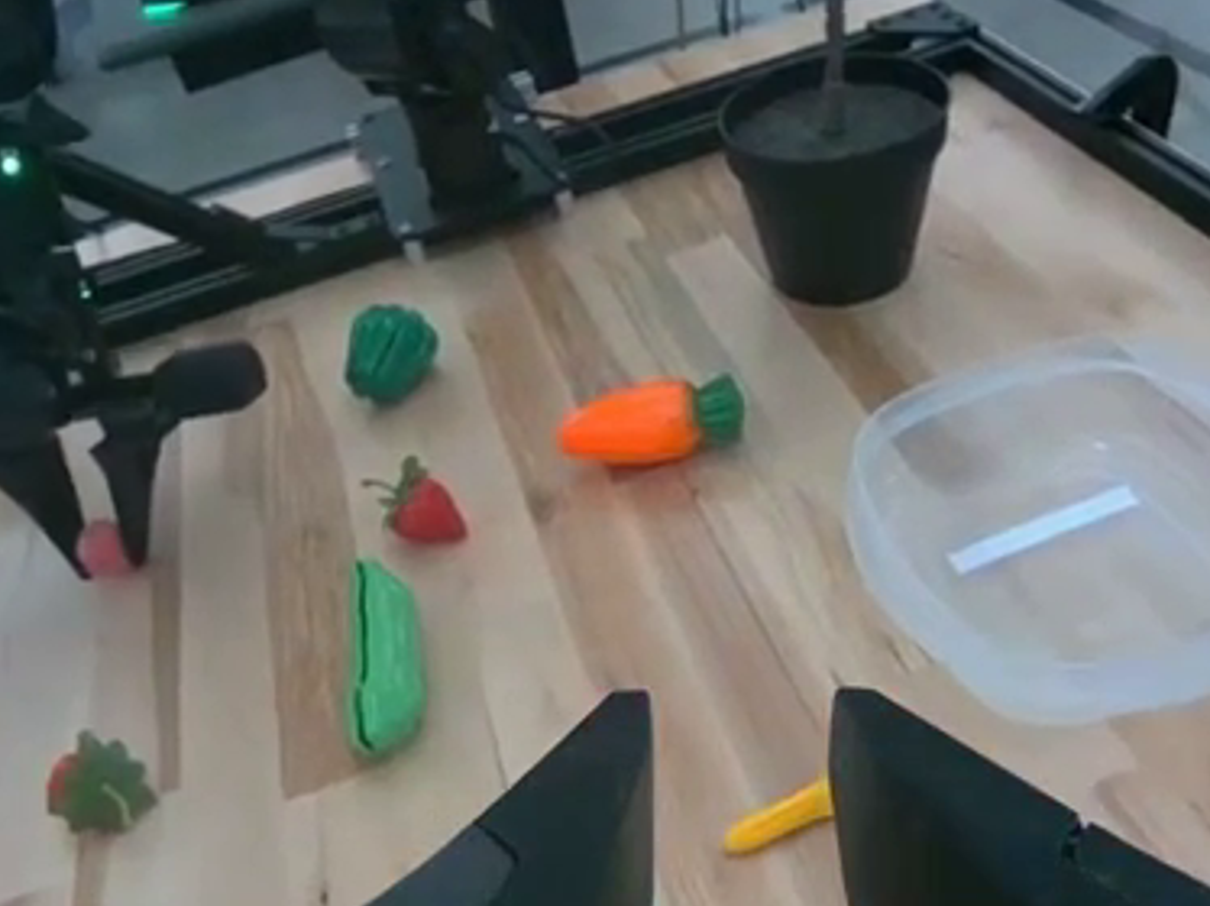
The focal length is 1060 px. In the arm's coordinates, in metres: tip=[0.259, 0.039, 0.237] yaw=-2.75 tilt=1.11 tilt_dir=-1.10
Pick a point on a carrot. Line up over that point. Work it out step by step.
Carrot: pixel (645, 425)
Spot straight below the gripper: below the picture
Offset right in the picture ≈ -0.047 m
Offset up in the picture ≈ 0.328 m
Picture right, in the arm's axes = (cos(yaw), sin(yaw)) = (cos(-2.75), sin(-2.75)) = (-0.924, -0.382)
Picture up, in the arm's axes = (-sin(yaw), cos(yaw)) = (0.382, -0.924)
Move = offset right * picture right + offset up * picture up = -0.047 * (-0.924, -0.382) + 0.328 * (0.382, -0.924) = (0.169, -0.285) m
Target = tip + move = (0.259, 0.039) + (0.169, -0.285) = (0.428, -0.246) m
Length of the move = sqrt(0.169^2 + (-0.285)^2) = 0.331 m
Already lined up (within 0.02 m)? 0.331 >= 0.02, so no
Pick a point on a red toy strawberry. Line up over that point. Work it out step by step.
Red toy strawberry: pixel (428, 522)
Spot straight below the gripper: below the picture
Offset right in the picture ≈ -0.155 m
Offset up in the picture ≈ 0.293 m
Picture right, in the arm's axes = (cos(yaw), sin(yaw)) = (cos(-2.75), sin(-2.75)) = (-0.924, -0.382)
Picture up, in the arm's axes = (-sin(yaw), cos(yaw)) = (0.382, -0.924)
Move = offset right * picture right + offset up * picture up = -0.155 * (-0.924, -0.382) + 0.293 * (0.382, -0.924) = (0.255, -0.212) m
Target = tip + move = (0.259, 0.039) + (0.255, -0.212) = (0.514, -0.173) m
Length of the move = sqrt(0.255^2 + (-0.212)^2) = 0.332 m
Already lined up (within 0.02 m)? 0.332 >= 0.02, so no
